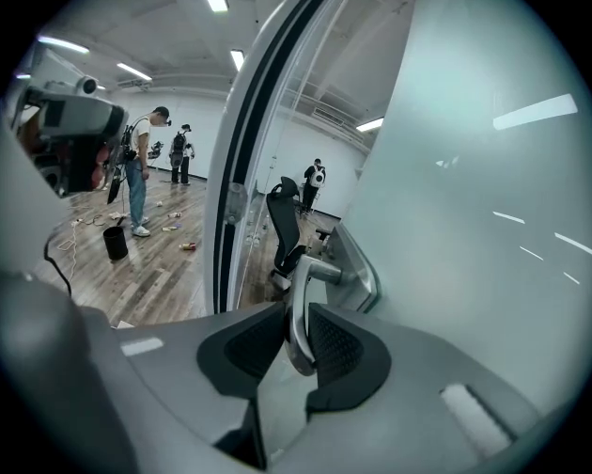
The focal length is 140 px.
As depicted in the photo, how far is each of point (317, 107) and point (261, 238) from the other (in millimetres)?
3390

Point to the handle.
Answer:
(297, 310)

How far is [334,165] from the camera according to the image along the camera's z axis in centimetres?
372.5

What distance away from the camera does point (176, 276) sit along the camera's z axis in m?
1.025

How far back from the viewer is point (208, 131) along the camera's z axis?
9.030 feet

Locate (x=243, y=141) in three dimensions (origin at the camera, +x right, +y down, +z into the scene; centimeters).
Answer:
(-8.6, -15.6, 19.8)

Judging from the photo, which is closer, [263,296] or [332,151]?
[263,296]

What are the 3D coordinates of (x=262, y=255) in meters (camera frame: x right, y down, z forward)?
(-0.413, 0.228, 1.723)

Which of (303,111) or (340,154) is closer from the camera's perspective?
(303,111)

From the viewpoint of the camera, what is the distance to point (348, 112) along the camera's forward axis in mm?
2598

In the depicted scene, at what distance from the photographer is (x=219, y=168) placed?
0.664 ft

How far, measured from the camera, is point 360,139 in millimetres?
3266

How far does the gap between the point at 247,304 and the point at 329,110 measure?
4.192 meters

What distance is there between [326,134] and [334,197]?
180.8 centimetres

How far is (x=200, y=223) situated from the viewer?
179.3 centimetres

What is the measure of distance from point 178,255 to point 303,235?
200.9 cm

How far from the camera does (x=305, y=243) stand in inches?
96.48

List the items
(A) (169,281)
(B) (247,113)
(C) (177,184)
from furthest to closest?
(C) (177,184)
(A) (169,281)
(B) (247,113)
